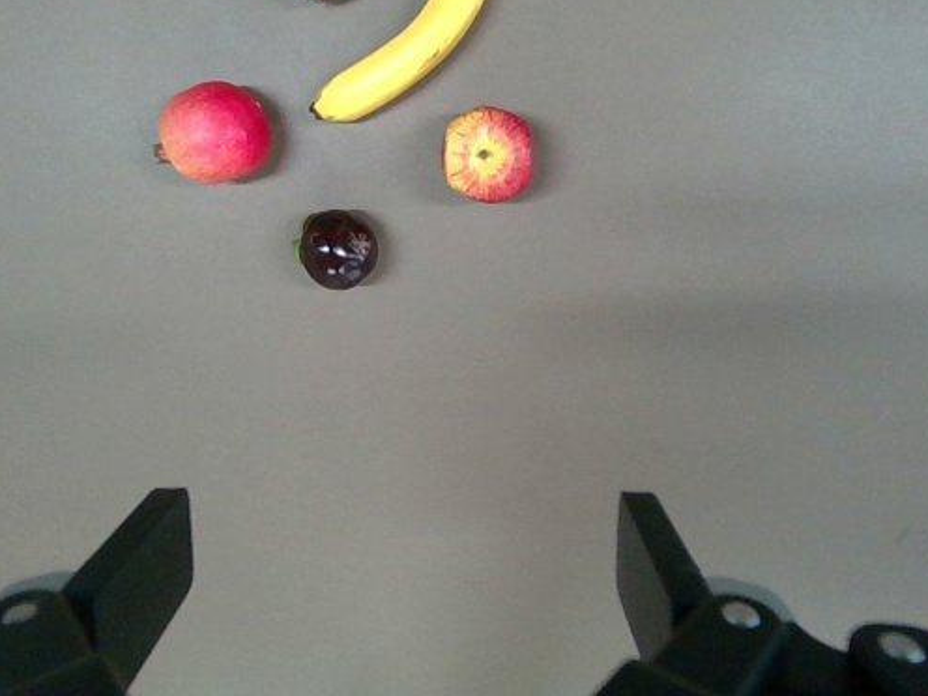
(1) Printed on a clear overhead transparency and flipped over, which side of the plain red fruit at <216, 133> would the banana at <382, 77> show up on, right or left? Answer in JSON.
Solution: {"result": "left"}
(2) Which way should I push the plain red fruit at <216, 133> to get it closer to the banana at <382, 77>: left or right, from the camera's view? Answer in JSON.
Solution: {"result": "right"}
